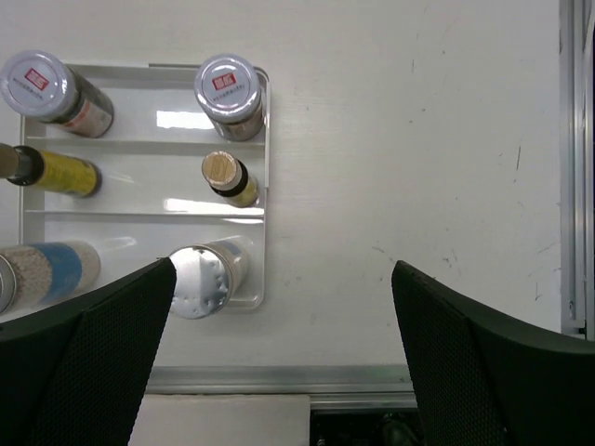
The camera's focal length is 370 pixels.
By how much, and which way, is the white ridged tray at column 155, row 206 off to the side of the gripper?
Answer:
16.3 cm to the left.
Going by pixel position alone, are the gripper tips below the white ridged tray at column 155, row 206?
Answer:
Yes.
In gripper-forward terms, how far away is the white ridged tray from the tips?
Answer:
About 20.8 cm.
